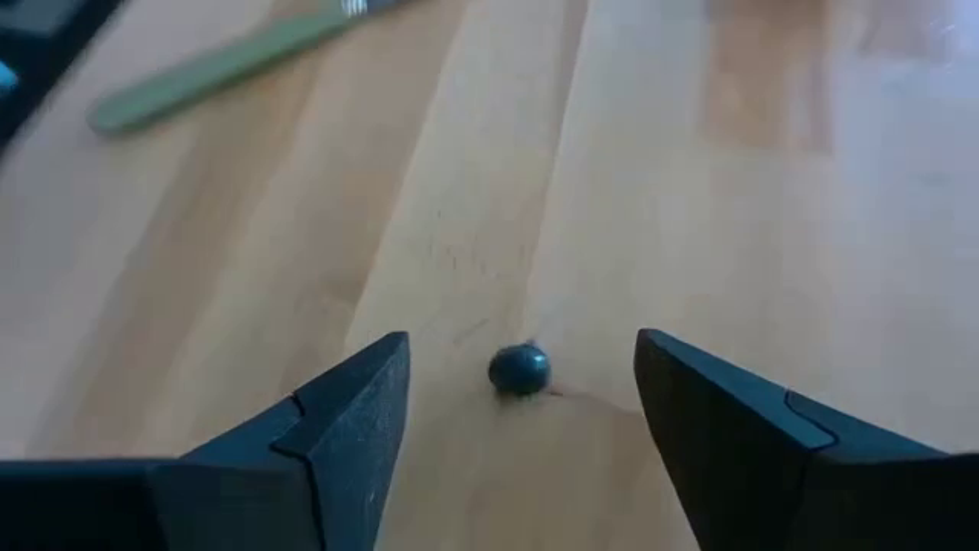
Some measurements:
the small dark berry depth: 12 centimetres
